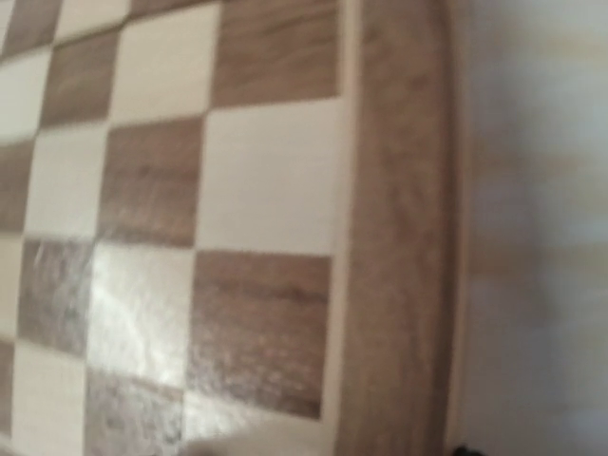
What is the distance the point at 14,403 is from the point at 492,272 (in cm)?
13.8

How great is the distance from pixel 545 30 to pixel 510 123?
2.4 cm

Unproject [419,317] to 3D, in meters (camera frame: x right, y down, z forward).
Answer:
(0.024, 0.018, 0.096)

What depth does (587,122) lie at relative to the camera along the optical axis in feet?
0.307

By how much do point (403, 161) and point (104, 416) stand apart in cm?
9.8

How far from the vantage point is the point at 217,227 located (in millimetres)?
111

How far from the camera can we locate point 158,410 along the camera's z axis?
0.111 m

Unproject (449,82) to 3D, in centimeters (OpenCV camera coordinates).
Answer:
(3.3, -3.2, 10.2)

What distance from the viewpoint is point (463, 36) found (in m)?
0.106

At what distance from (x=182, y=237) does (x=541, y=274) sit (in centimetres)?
8.1

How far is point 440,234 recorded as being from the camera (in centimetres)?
9.8

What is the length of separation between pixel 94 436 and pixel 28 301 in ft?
0.147

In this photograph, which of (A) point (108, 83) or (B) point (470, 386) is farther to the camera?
(A) point (108, 83)

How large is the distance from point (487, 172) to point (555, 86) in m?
0.025

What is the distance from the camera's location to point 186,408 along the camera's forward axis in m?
0.108

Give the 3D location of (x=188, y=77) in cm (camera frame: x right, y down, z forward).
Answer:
(-2.8, -3.9, 12.0)

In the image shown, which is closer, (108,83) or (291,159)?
(291,159)

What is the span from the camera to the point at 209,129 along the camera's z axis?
11.5 centimetres

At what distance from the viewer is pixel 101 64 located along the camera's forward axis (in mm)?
133

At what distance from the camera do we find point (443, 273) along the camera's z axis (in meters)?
0.098
